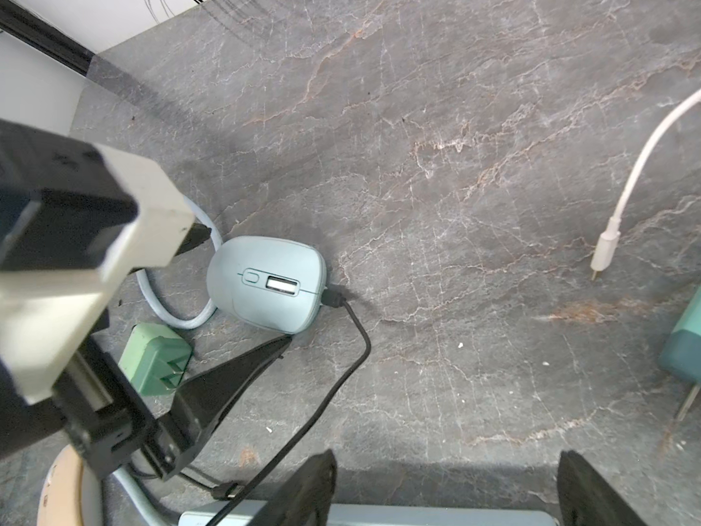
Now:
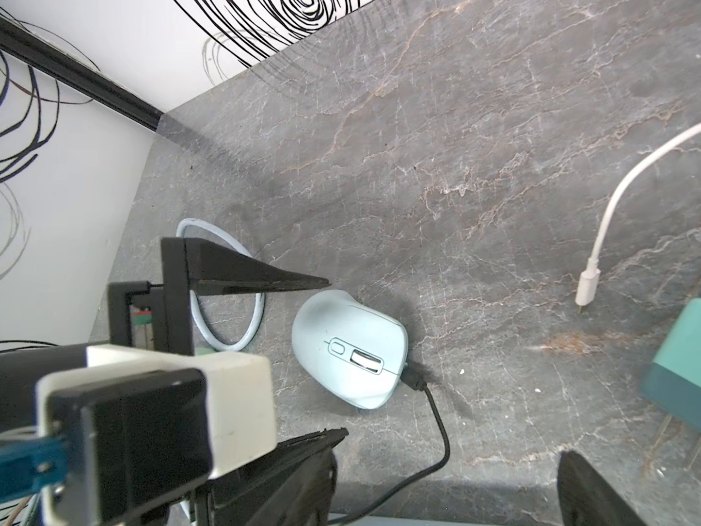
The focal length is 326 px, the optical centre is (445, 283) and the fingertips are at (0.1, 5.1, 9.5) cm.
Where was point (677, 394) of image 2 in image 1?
out of view
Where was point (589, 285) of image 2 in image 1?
[609, 247]
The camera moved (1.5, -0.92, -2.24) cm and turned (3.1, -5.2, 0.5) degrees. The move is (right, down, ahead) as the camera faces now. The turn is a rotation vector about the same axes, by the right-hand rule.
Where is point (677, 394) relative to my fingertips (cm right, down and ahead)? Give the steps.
Same point in image 1: out of view, so can't triangulate
Depth by eye ≈ 13.1 cm
Right of the camera ≈ 9.4 cm
Down from the camera ≈ 4.2 cm
From the fingertips = (right, down, depth) − fingertips = (9.4, 4.2, 13.1) − (0.1, 5.1, 9.5) = (9.3, -0.9, 3.6) cm
Between the fingers? no
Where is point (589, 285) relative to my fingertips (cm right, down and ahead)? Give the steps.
Same point in image 1: (609, 247)
Lens distortion: small
With the camera's turn undone = (609, 247) rotated by (-3.1, 5.2, -0.5) degrees = (647, 262)
Shift in x = 647 − 589 = 58 px
Pixels from centre = 647 − 445 = 202 px
Depth = (focal length × move right − pixels from centre × move ahead) ÷ shift = (326 × 1.5 − 202 × (-2.24)) ÷ 58 = (489 − (-452.48)) ÷ 58 = 941.48 ÷ 58 = 16.2 cm
Right of the camera = (x − centre x) × depth ÷ focal length = (589 − 445) × 16.2 ÷ 326 = 7.2 cm
Down from the camera = (y − centre y) × depth ÷ focal length = (285 − 283) × 16.2 ÷ 326 = 0.1 cm
From the fingertips = (right, down, depth) − fingertips = (7.2, 0.1, 16.2) − (0.1, 5.1, 9.5) = (7.1, -5.0, 6.7) cm
Between the fingers? no
